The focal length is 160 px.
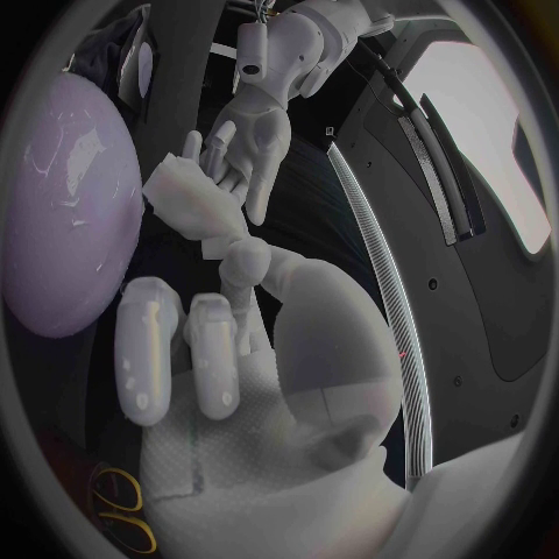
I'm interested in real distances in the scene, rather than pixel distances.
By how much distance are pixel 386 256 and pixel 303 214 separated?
3.262ft

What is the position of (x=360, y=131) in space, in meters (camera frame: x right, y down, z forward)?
(1.424, -1.981, 1.929)

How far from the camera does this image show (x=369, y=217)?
66.13 inches

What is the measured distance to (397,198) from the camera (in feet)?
4.564

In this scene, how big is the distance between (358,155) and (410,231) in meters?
1.387

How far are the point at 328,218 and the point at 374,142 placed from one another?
4.859 ft

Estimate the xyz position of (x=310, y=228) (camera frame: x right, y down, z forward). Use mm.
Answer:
(286, -327, 1221)

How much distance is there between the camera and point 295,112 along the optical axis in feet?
6.965

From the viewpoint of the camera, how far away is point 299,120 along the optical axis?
87.38 inches

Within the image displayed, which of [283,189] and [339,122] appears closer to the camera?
[283,189]

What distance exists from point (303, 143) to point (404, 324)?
7.899 ft

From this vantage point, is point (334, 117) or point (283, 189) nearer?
point (283, 189)

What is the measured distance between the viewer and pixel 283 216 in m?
1.119

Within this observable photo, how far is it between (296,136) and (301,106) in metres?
0.565

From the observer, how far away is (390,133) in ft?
4.655

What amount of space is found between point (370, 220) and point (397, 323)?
3.385 feet

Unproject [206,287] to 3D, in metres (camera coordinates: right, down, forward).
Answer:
(-0.293, 0.027, 0.636)

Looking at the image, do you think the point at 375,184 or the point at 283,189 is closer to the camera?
the point at 283,189

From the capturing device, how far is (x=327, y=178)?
6.304 ft

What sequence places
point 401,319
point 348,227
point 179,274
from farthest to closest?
point 348,227 > point 401,319 > point 179,274

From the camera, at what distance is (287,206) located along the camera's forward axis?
1.185 metres

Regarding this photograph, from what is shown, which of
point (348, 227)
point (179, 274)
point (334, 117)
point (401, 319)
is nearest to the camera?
point (179, 274)

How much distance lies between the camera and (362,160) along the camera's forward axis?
1.894 m
